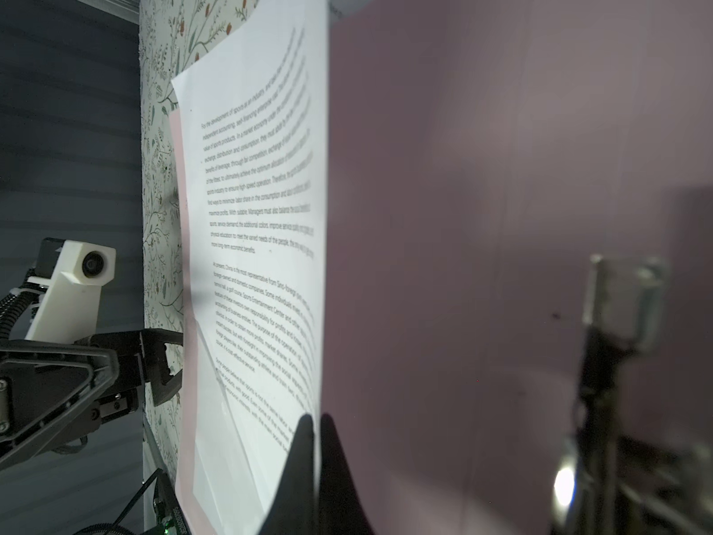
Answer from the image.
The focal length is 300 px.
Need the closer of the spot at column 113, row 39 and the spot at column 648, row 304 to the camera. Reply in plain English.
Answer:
Of the spot at column 113, row 39 and the spot at column 648, row 304, the camera is closer to the spot at column 648, row 304.
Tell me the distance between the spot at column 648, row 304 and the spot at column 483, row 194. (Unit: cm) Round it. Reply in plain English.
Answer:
The estimated distance from the spot at column 483, row 194 to the spot at column 648, row 304 is 4cm.
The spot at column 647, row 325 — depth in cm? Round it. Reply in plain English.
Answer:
Seen from the camera, the spot at column 647, row 325 lies at a depth of 7cm.
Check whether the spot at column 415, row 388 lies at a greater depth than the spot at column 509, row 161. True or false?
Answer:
true
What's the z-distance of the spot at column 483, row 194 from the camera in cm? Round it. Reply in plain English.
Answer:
The spot at column 483, row 194 sits 9cm from the camera.
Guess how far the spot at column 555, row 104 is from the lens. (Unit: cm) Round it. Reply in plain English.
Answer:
The distance from the camera to the spot at column 555, row 104 is 8cm.
